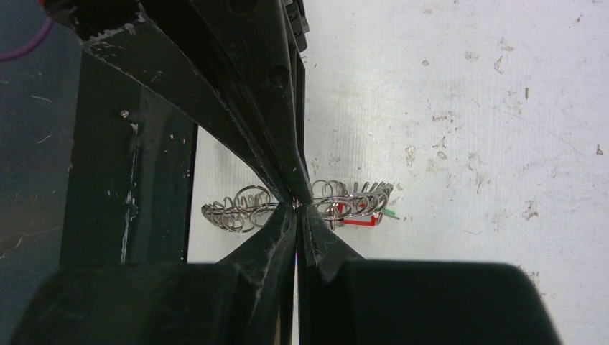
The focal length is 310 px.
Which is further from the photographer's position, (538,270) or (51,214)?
(51,214)

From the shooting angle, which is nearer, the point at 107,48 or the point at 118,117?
the point at 107,48

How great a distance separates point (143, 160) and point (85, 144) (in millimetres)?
69

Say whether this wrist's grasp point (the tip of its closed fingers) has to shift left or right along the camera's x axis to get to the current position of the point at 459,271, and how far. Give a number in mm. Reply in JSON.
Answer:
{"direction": "right", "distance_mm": 20}

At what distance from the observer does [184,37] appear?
0.095 m

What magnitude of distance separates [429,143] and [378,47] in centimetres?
11.6

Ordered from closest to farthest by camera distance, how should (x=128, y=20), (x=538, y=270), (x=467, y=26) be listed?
(x=128, y=20)
(x=538, y=270)
(x=467, y=26)

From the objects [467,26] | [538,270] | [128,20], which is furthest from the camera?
[467,26]

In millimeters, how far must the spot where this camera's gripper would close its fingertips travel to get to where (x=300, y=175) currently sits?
17

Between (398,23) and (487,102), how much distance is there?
126 mm

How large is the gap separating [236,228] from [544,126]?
1.107 feet

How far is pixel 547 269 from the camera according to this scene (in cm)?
31.0

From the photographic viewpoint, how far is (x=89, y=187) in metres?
0.332

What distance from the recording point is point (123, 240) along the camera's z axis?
1.073 ft

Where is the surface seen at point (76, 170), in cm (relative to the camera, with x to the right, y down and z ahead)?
(-24.5, -0.1, 33.5)

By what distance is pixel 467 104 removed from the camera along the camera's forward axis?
1.068 feet

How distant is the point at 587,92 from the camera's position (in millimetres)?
322

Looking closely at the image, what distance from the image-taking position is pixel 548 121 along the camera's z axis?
12.64 inches

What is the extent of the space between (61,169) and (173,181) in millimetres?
126

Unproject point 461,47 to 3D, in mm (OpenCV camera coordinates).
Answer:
(170, -132, 330)

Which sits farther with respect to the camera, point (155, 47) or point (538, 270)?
point (538, 270)

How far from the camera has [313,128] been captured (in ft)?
1.082

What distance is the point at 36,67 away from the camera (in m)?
0.346

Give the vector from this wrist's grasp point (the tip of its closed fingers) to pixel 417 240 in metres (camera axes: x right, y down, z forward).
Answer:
(0.120, 0.052, 0.168)

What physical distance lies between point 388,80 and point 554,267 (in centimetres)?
25.2

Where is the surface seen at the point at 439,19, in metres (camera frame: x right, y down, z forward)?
(0.148, -0.165, 0.333)

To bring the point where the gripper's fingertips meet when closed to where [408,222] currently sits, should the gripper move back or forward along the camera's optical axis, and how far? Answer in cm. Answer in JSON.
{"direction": "forward", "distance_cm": 16.9}
